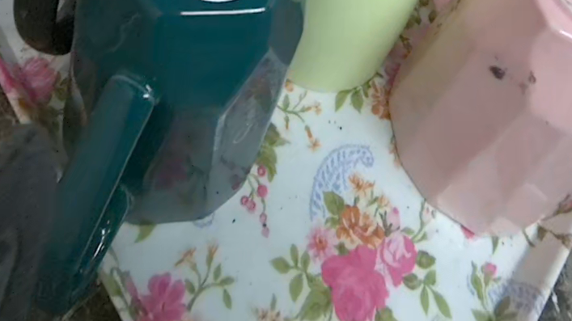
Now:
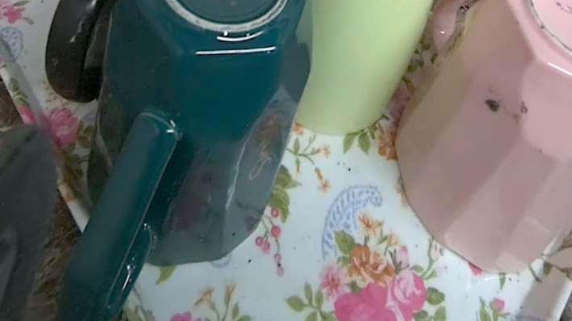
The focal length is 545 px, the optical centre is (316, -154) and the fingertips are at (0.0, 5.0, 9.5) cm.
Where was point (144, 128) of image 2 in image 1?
[117, 91]
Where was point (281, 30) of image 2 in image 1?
out of view
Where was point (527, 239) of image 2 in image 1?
[525, 205]
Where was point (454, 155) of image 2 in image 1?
[452, 120]
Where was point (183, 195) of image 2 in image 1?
[162, 156]
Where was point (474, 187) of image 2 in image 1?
[472, 153]
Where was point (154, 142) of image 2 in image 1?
[129, 108]
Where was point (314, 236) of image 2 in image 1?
[301, 196]
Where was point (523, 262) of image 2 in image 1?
[517, 226]
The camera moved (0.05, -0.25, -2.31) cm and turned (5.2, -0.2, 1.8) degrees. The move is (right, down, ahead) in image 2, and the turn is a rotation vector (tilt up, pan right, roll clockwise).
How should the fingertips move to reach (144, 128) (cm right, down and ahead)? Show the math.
Same point in image 1: (117, 91)
Lens distortion: small, but non-square pixels can throw off triangulation
Depth: about 17.1 cm
Right of the camera: about -5.4 cm
Down from the camera: about 8.3 cm
Offset = (right, down, depth) - fingertips = (-5.4, 8.3, 17.1) - (0.0, 5.0, 9.5) = (-5.4, 3.3, 7.6) cm
Between the fingers? no
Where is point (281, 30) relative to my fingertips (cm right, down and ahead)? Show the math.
Same point in image 1: out of view, so can't triangulate
Depth: about 18.1 cm
Right of the camera: about -1.2 cm
Down from the camera: about 5.7 cm
Offset = (right, down, depth) - fingertips = (-1.2, 5.7, 18.1) - (0.0, 5.0, 9.5) = (-1.2, 0.7, 8.6) cm
Between the fingers? no
